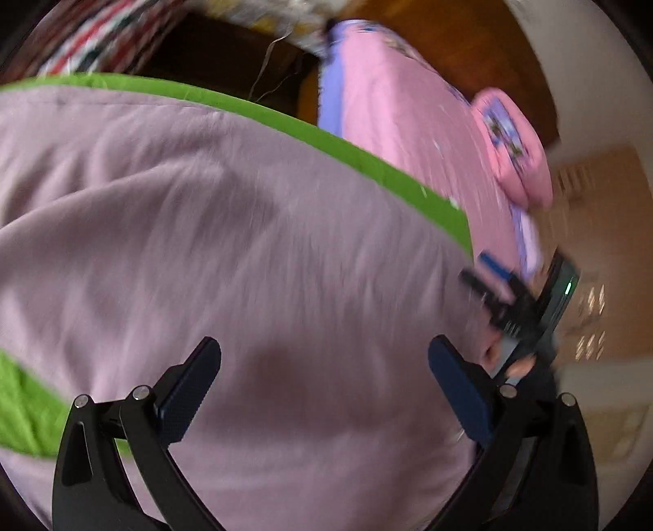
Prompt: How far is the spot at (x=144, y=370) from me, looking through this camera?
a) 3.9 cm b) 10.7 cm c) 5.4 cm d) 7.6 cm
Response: b) 10.7 cm

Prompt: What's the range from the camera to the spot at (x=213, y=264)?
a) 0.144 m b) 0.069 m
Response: a) 0.144 m

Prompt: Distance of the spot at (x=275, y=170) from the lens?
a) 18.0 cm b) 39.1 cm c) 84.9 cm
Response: a) 18.0 cm

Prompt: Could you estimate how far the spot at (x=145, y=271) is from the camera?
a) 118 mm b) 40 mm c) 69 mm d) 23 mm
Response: a) 118 mm

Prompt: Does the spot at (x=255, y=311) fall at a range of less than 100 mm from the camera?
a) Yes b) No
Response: b) No

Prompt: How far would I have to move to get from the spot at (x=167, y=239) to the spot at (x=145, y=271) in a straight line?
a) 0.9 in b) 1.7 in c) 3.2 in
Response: a) 0.9 in

